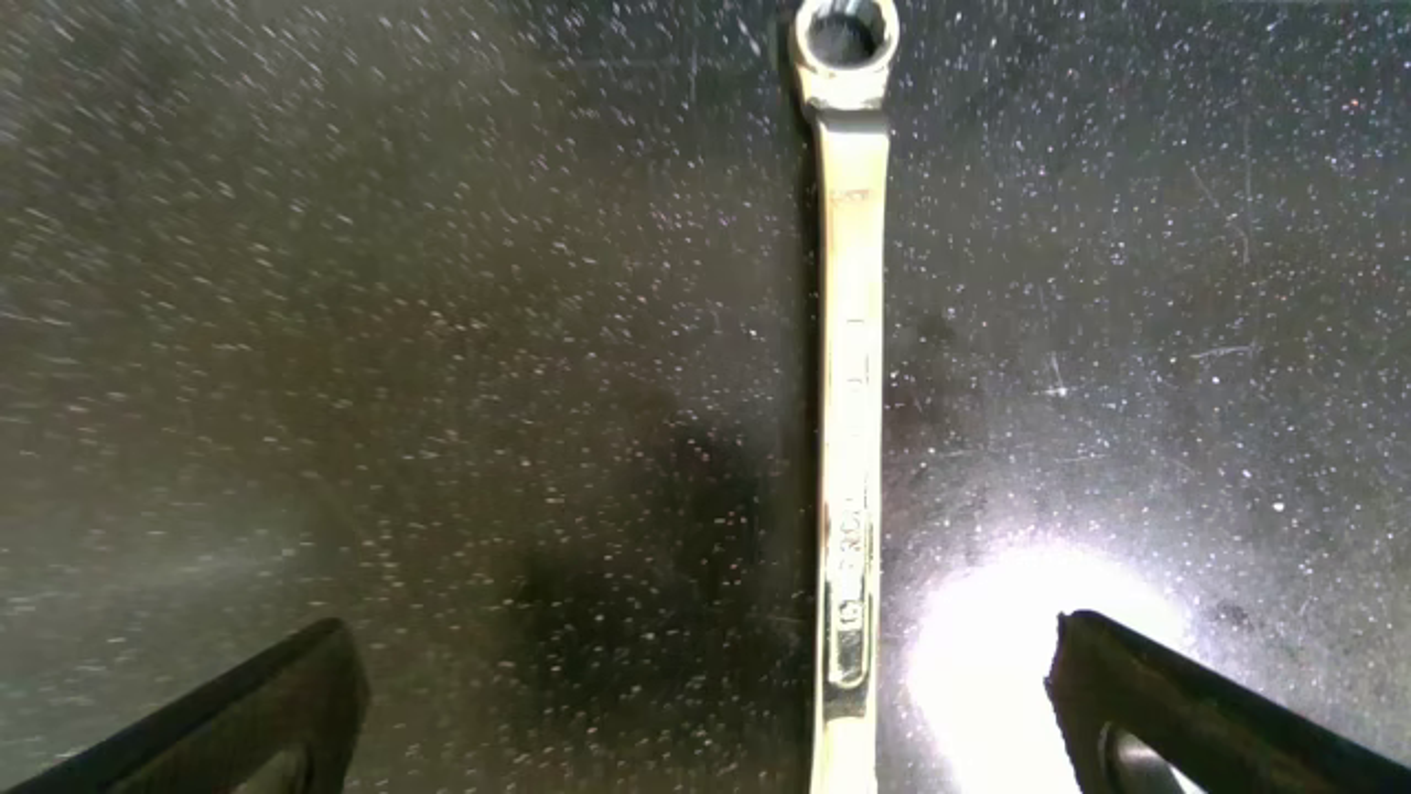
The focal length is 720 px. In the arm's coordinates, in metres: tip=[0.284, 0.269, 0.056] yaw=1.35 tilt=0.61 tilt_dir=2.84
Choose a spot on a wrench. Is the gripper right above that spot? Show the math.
Wrench: at (849, 197)
Going straight down, the gripper lands at: (692, 608)
Offset right in the image: about 0.029 m
Offset up in the image: about 0.083 m
Image right, in the arm's axes = (cos(yaw), sin(yaw)) = (cos(1.35), sin(1.35)) = (0.219, 0.976)
Image up, in the arm's axes = (-sin(yaw), cos(yaw)) = (-0.976, 0.219)
Move = offset right * image right + offset up * image up = 0.029 * (0.219, 0.976) + 0.083 * (-0.976, 0.219) = (-0.075, 0.046) m
Target = tip + move = (0.284, 0.269) + (-0.075, 0.046) = (0.209, 0.315) m
Length of the move = sqrt((-0.075)^2 + 0.046^2) = 0.088 m
Lined up (within 0.02 m)? 0.088 >= 0.02, so no
